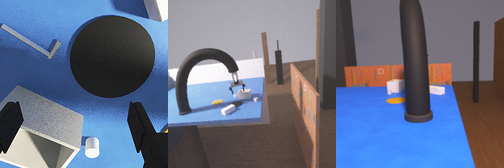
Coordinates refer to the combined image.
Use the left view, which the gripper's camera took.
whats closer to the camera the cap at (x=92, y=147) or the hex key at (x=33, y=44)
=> The hex key
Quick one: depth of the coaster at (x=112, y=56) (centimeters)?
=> ~17.5 centimeters
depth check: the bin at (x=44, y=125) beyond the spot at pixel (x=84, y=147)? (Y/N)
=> N
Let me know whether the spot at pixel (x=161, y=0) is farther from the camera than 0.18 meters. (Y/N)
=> N
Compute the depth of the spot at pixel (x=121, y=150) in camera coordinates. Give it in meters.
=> ~0.251 meters
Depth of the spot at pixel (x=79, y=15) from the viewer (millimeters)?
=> ~161 millimeters
